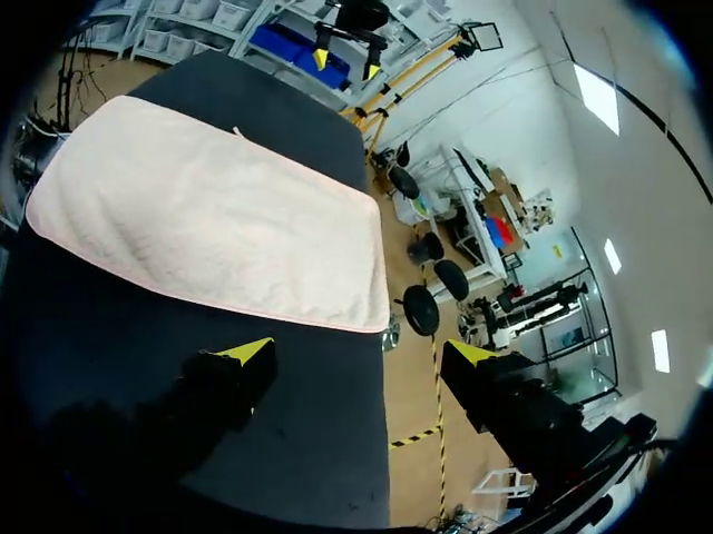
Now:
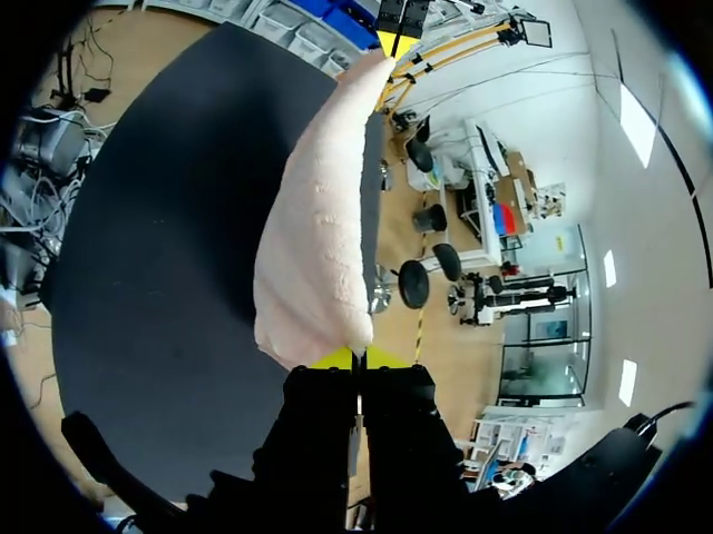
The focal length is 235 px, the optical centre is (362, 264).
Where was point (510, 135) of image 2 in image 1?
[488, 153]
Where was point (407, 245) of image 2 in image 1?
[407, 279]
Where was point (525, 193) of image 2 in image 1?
[513, 206]
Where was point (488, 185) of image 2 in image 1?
[476, 201]
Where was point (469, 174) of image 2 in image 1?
[456, 200]
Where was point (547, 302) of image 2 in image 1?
[559, 306]
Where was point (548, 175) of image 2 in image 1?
[532, 185]
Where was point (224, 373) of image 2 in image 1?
[174, 359]
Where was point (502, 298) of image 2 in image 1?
[515, 316]
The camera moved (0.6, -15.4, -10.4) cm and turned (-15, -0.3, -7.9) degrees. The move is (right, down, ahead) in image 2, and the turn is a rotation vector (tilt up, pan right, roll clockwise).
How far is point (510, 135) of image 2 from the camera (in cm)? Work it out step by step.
Match in image 1: (488, 153)
Lens distortion: too large to triangulate
Estimated depth ≈ 180.7 cm
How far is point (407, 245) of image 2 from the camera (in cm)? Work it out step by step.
Match in image 1: (407, 279)
Lens distortion: small
Corrected for the turn = (407, 279) rotated by (15, 0.3, 7.9) degrees = (411, 223)
Disparity in y = 223 - 245 = -22 px
Pixels from centre = 223 - 264 = -41 px
Depth = (focal length * move down - pixels from centre * move ahead) / disparity = (235 * (-15.4) - (-41) * (-10.4)) / (-22) = (-3619 - 426.4) / (-22) = -4045.4 / (-22) = 183.9 cm
